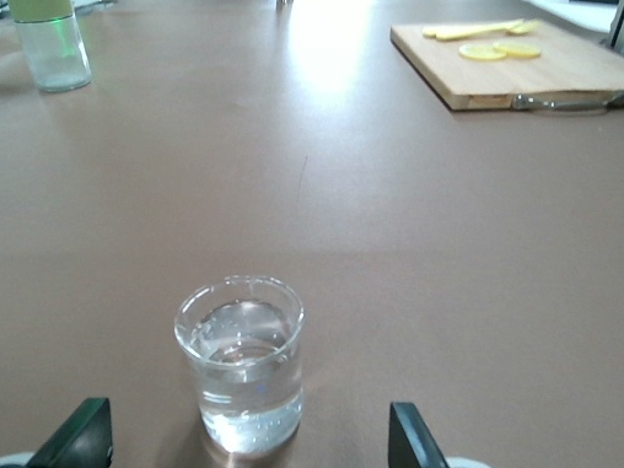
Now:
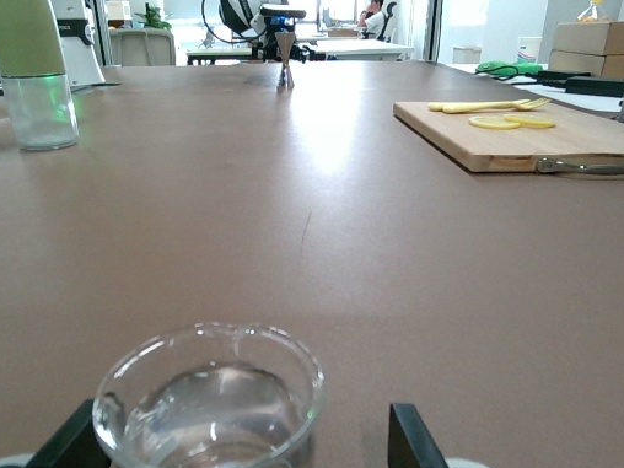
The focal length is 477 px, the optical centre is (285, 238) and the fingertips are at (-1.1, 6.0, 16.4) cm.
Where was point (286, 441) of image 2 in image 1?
[284, 345]
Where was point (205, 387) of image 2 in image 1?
[234, 313]
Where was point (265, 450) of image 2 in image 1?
[271, 350]
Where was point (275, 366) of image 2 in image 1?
[277, 301]
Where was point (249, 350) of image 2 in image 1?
[260, 291]
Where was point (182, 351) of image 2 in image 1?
[219, 294]
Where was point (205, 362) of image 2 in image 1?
[233, 300]
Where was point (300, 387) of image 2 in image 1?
[291, 315]
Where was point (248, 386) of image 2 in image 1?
[259, 312]
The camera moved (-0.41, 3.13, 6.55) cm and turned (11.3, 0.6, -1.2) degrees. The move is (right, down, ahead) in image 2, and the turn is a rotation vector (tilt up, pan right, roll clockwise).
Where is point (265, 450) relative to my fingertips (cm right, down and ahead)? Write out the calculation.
In image 1: (271, 350)
Lens distortion: small
Corrected for the turn = (271, 350) rotated by (-11.3, -0.6, 1.2) degrees = (261, 455)
Shift in y = 455 − 450 = 5 px, too small to triangulate
Depth by eye ≈ 15.7 cm
Right of the camera = (x − centre x) × depth / focal length = (265 − 285) × 15.7 / 477 = -0.7 cm
Down from the camera = (y − centre y) × depth / focal length = (450 − 238) × 15.7 / 477 = 7.0 cm
From the fingertips = (right, down, depth) − fingertips = (-0.7, 7.0, 15.7) − (-1.1, 6.0, 16.4) = (0.4, 1.0, -0.7) cm
Between the fingers? yes
